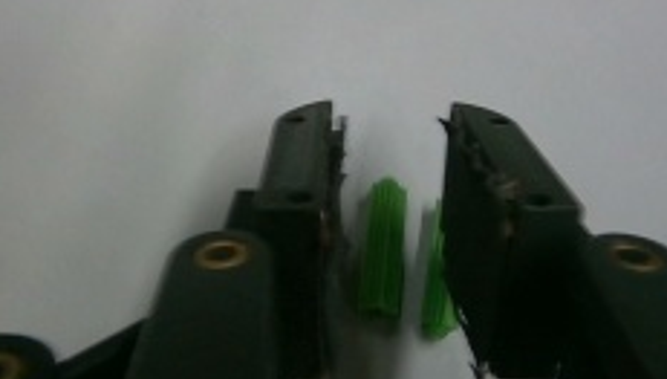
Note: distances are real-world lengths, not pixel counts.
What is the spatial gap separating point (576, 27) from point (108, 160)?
0.11 meters

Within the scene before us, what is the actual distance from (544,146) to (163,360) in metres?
0.10

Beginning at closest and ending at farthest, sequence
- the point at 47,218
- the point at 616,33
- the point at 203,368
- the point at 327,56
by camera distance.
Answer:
the point at 203,368, the point at 47,218, the point at 327,56, the point at 616,33

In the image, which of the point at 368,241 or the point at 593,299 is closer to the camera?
the point at 593,299

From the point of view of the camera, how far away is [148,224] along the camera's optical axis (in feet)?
0.36

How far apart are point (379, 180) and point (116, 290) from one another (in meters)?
0.05

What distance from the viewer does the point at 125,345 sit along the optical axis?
69 millimetres

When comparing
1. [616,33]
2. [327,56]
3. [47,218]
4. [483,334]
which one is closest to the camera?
[483,334]

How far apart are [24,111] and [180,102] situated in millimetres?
28

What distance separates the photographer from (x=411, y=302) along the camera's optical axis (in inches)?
4.48

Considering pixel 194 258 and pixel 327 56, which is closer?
pixel 194 258

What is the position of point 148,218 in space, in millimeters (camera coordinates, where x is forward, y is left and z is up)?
(110, 32, -5)

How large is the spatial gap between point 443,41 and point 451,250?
0.186 feet

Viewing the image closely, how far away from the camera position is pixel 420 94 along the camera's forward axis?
13.3 centimetres

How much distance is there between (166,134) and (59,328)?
0.04 m

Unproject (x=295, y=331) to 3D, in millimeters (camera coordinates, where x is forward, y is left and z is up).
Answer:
(79, 5, -17)

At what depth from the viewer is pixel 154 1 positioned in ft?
0.42

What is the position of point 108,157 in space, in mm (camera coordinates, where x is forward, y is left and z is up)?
(113, 41, 6)

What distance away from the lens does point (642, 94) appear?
0.14 metres

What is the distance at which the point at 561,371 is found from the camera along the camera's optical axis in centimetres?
7.6

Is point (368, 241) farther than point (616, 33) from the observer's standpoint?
No

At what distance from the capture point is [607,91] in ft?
0.47

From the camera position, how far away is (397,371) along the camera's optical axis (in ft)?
0.36
